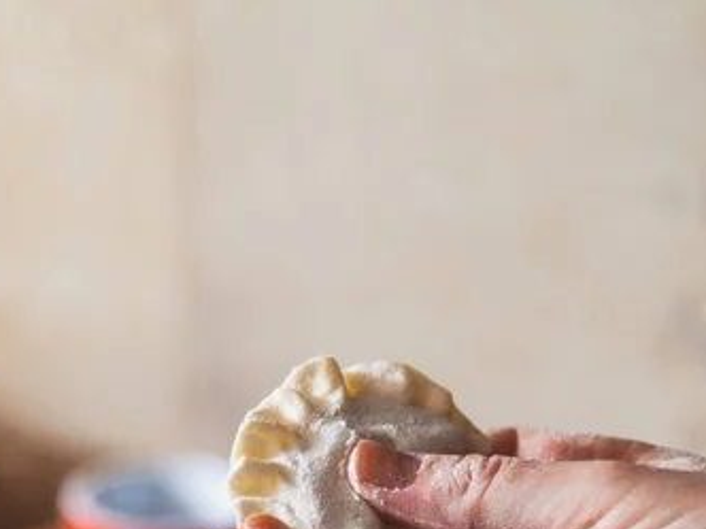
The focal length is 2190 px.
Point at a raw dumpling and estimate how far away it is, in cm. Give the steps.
Pixel: (320, 453)
Edge pixels: (286, 523), (411, 368)
Size in the image = sqrt((411 - 286)^2 + (523 - 368)^2) = 199 px
True size: about 4.8 cm
Distance from the camera = focal length * true size / size in the image = 2190 * 4.8 / 199 = 52.8 cm
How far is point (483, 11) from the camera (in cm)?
77.8
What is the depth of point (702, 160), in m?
0.754
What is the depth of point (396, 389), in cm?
53.7
